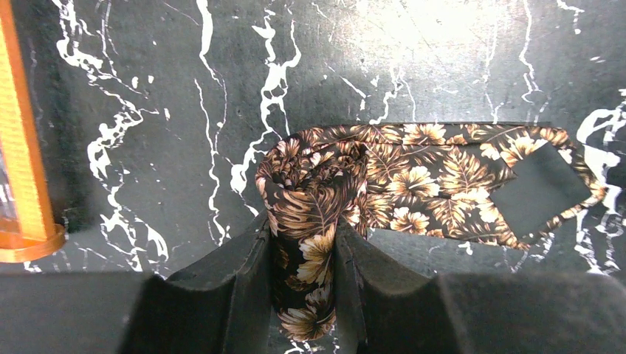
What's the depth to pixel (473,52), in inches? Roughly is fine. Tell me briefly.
Estimated at 7 inches.
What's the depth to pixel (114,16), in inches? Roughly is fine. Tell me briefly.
Estimated at 8 inches.
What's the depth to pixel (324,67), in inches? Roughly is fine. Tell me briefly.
Estimated at 7 inches.
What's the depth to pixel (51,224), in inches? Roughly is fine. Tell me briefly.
Estimated at 9 inches.
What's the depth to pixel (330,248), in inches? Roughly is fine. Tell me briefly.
Estimated at 5 inches.
